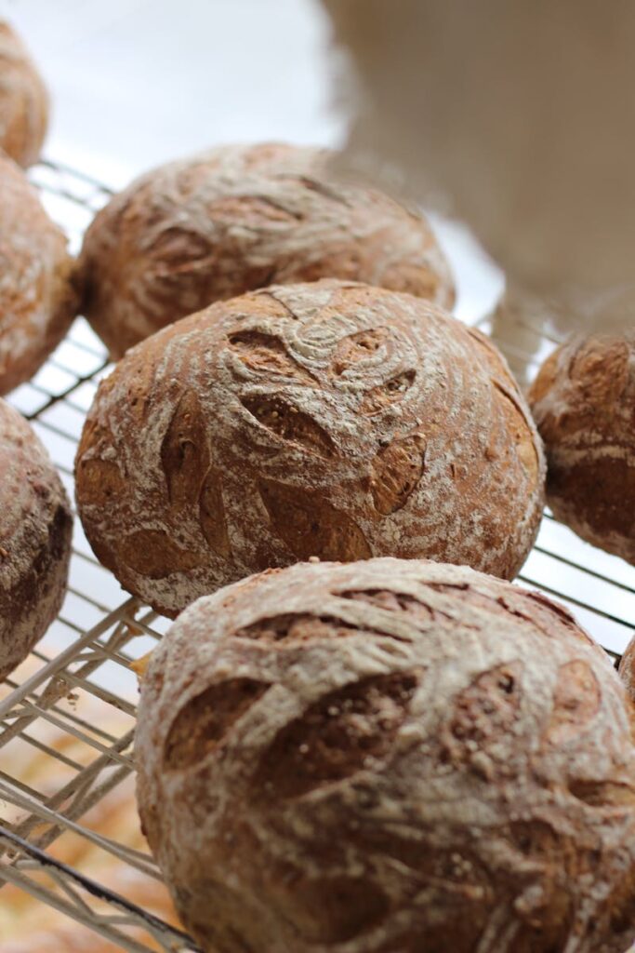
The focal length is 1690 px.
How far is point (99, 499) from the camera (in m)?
0.767
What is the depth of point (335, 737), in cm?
58.7
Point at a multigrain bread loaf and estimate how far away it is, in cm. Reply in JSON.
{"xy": [305, 444], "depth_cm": 72.1}
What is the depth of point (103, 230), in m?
0.960
